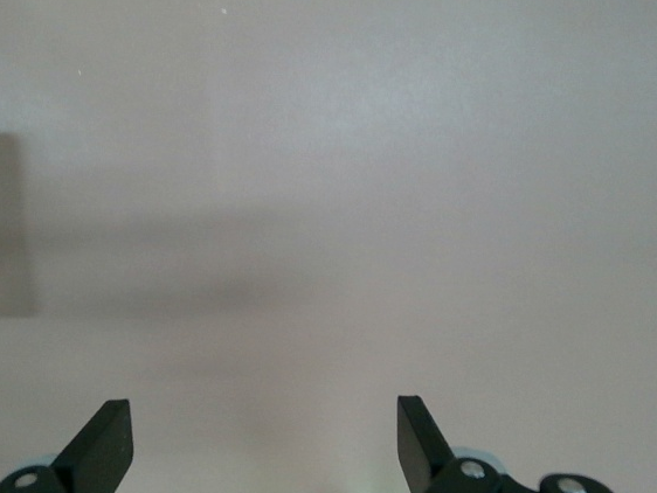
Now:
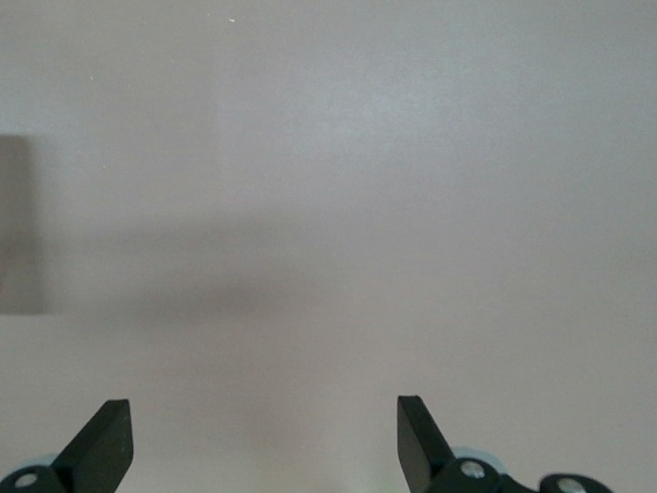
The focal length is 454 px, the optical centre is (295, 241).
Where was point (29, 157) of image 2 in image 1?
[17, 154]
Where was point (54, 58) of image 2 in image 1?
[40, 52]
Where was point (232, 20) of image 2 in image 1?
[223, 11]
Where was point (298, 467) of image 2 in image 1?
[297, 468]
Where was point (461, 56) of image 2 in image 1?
[461, 46]
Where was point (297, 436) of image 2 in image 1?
[296, 436]
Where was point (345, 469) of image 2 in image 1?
[345, 469]
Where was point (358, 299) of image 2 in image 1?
[356, 297]
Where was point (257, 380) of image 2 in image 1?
[255, 380]
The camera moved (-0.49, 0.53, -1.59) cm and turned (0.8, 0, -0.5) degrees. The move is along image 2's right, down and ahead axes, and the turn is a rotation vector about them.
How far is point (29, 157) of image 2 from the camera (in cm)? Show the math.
In image 1: (17, 154)
Lens distortion: small
With the camera's turn undone = (17, 154) rotated by (-0.8, 0, 0.5) degrees = (18, 158)
Shift in x = 18 - 29 = -11 px
Pixels from centre = 18 - 295 = -277 px
Depth = (focal length × move right - pixels from centre × move ahead) / shift = (454 × (-0.49) - (-277) × (-1.59)) / (-11) = (-222.46 - 440.43) / (-11) = -662.89 / (-11) = 60.3 cm
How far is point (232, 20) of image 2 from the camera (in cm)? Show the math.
In image 1: (223, 11)
Lens distortion: small
With the camera's turn undone = (223, 11) rotated by (-0.8, 0, 0.5) degrees = (225, 18)
Shift in x = 225 - 232 = -7 px, too small to triangulate
Depth ≈ 57.2 cm
